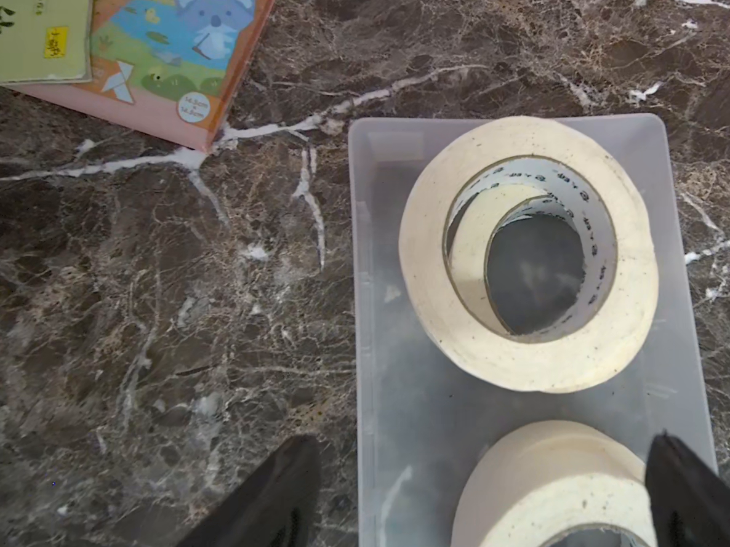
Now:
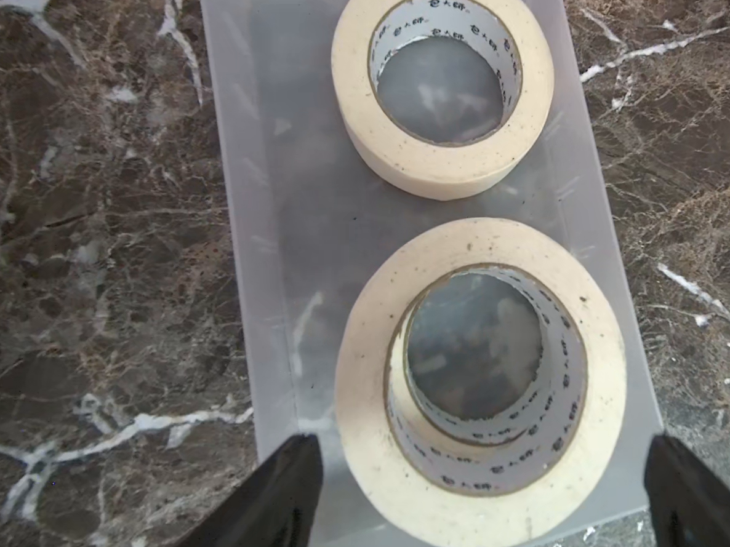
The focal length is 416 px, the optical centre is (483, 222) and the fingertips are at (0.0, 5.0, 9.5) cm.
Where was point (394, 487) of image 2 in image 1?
out of view
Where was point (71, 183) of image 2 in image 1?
[202, 334]
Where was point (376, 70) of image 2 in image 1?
[482, 245]
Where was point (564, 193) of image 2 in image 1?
[659, 392]
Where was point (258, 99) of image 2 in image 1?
[373, 266]
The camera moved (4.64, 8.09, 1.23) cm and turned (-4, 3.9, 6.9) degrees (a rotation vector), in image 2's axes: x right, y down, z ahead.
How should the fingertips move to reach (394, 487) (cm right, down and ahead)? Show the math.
Match in image 1: out of view, so can't triangulate
Depth ≈ 14.7 cm
Right of the camera ≈ -3.1 cm
Down from the camera ≈ 8.8 cm
From the fingertips = (right, down, depth) − fingertips = (-3.1, 8.8, 14.7) − (0.0, 5.0, 9.5) = (-3.1, 3.8, 5.2) cm
If I closed now, would that point be between the fingertips? no
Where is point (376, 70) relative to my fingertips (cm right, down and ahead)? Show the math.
Match in image 1: (482, 245)
Lens distortion: small
Without the rotation = (482, 245) rotated by (4, -3.9, -6.9) degrees = (455, 218)
Shift in y = 218 − 70 = 148 px
Pixels from centre = 218 − 222 = -4 px
Depth = (focal length × move down − pixels from centre × move ahead) / shift = (416 × 8.09 − (-4) × 1.23) / 148 = (3365.44 − (-4.92)) / 148 = 3370.36 / 148 = 22.8 cm
Right of the camera ≈ -5.9 cm
Down from the camera ≈ -7.8 cm
From the fingertips = (right, down, depth) − fingertips = (-5.9, -7.8, 22.8) − (0.0, 5.0, 9.5) = (-5.9, -12.8, 13.3) cm
If I closed now, would that point be between the fingertips? no
